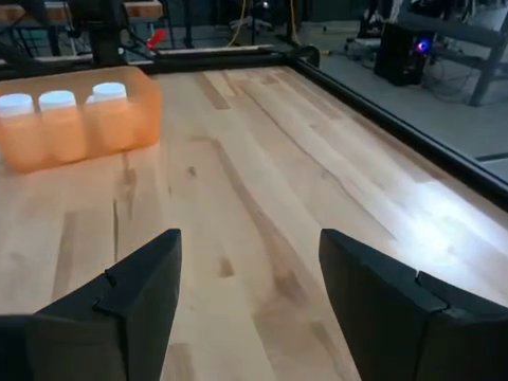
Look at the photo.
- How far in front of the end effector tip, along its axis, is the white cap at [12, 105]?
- approx. 26.2 centimetres
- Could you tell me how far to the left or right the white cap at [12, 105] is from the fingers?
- 22.8 centimetres to the left
